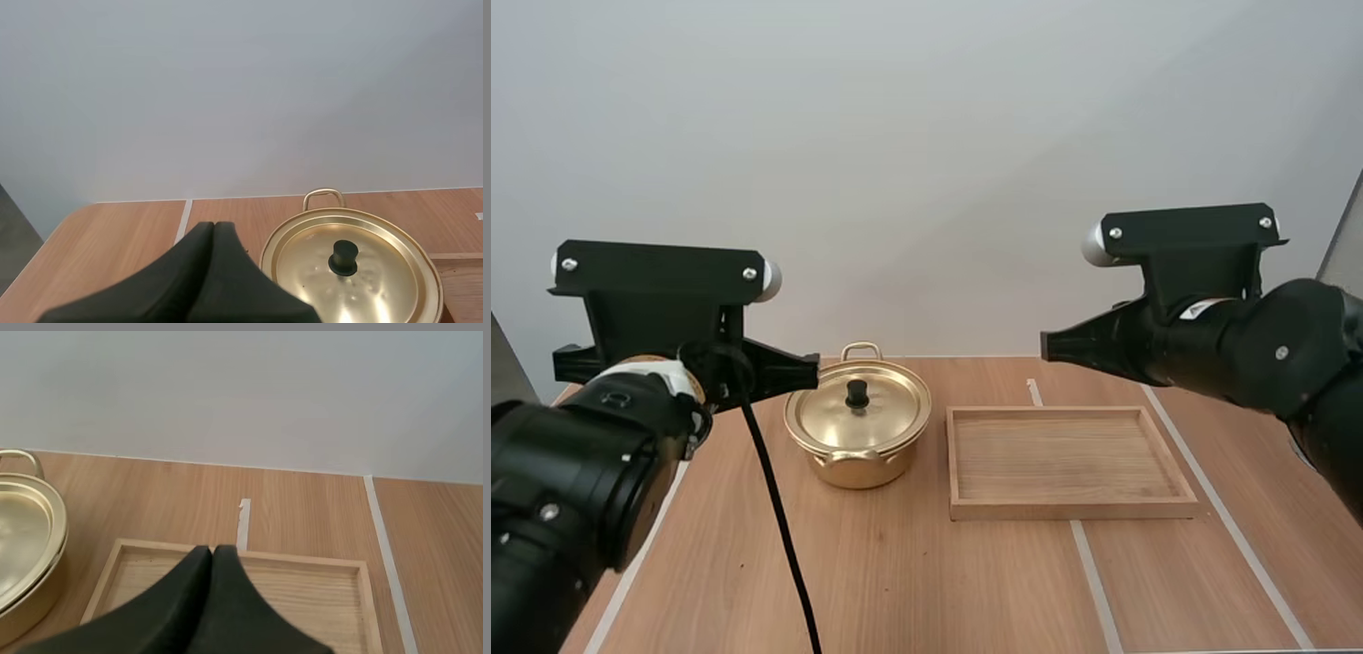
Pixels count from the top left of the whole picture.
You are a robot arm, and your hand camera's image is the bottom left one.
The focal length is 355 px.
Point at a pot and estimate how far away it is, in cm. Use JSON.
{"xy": [5, 545], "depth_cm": 30.0}
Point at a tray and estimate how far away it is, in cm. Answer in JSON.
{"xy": [343, 564], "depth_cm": 35.8}
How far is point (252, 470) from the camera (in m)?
0.488
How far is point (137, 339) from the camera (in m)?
0.374
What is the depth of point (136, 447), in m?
0.483
